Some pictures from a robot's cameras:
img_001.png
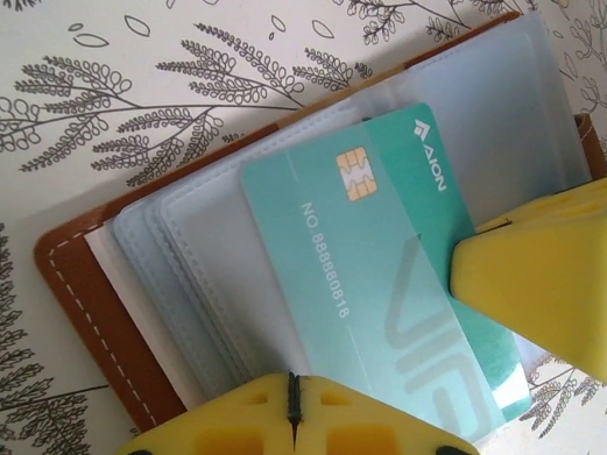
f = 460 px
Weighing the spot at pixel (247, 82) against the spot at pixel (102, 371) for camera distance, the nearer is the spot at pixel (102, 371).
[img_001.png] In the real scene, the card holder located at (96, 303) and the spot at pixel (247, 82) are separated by 5.9 centimetres, point to point.
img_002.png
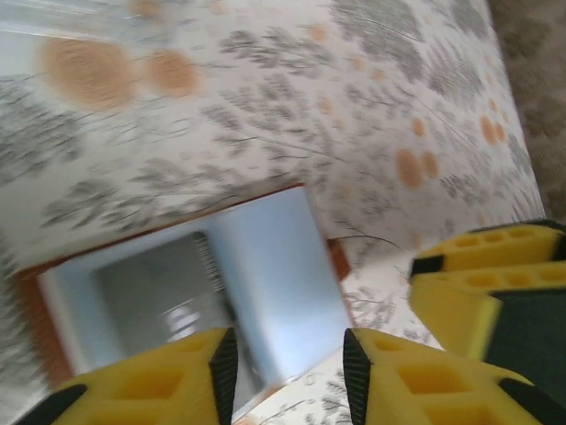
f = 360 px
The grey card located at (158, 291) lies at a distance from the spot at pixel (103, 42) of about 12.6 centimetres.
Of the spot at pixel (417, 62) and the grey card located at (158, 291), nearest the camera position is the grey card located at (158, 291).
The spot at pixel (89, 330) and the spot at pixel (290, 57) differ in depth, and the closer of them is the spot at pixel (89, 330).
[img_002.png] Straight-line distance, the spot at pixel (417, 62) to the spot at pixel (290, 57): 19.1 centimetres.
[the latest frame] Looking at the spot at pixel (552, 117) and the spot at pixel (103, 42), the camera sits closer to the spot at pixel (103, 42).
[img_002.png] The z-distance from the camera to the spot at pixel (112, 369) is 7.0 centimetres.
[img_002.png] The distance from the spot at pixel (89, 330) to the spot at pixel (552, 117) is 70.1 centimetres.
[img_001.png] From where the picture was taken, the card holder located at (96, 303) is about 8.4 centimetres away.
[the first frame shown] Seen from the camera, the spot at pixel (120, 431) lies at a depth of 8.8 centimetres.
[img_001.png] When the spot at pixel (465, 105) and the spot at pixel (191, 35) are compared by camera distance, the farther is the spot at pixel (465, 105).
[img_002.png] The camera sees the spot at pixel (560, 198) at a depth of 57.3 centimetres.
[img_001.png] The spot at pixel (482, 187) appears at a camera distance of 12.9 centimetres.
